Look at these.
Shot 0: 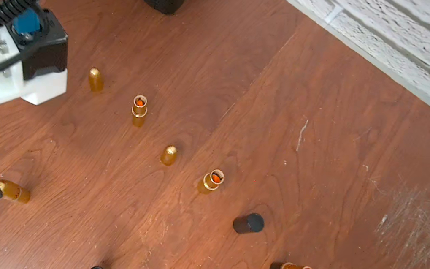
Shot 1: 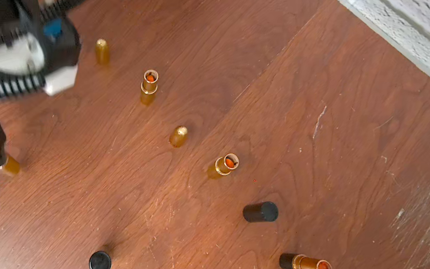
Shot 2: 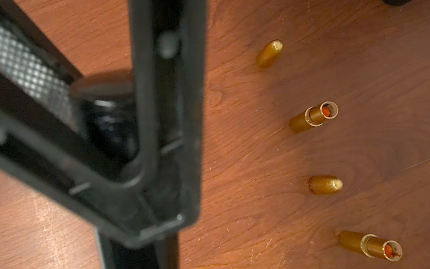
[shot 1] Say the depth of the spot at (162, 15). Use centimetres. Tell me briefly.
41.0 cm.

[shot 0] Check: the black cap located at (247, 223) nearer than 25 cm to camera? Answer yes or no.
No.

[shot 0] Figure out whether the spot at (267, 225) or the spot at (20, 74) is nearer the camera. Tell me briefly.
Closer: the spot at (20, 74)

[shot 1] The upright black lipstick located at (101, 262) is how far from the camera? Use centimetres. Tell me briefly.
Somewhere near 22.8 cm.

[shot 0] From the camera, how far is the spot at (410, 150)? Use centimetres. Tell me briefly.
Somewhere near 49.3 cm.

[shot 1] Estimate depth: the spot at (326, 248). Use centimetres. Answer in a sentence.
It's roughly 38.4 cm from the lens.

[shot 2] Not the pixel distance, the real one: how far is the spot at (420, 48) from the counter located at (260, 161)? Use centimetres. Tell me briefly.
Looks like 23.1 cm.

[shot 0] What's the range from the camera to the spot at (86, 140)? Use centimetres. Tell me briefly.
Estimated at 35.9 cm.

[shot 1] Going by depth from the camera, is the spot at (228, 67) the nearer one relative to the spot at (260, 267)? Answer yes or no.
No.

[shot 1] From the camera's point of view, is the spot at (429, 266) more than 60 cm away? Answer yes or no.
No.

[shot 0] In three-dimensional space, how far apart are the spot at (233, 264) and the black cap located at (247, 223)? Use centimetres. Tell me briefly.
Close to 6.2 cm.

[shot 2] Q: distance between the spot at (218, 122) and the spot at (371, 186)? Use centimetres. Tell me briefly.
Around 17.7 cm.

